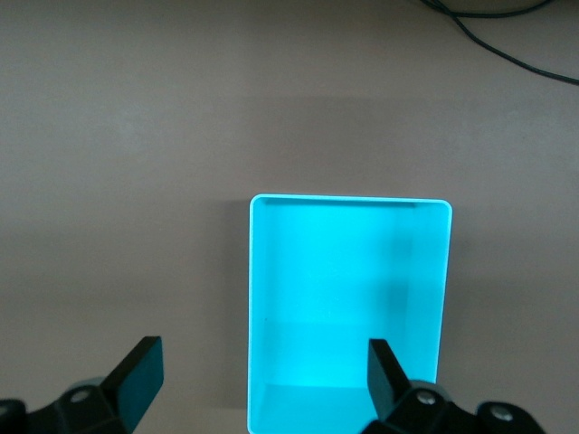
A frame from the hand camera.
Only counting the approach direction, the turquoise bin at (348, 270) is forward of the fingertip plane by 356 mm.
The left-right offset of the turquoise bin at (348, 270) with respect to the end effector is 100 mm right.
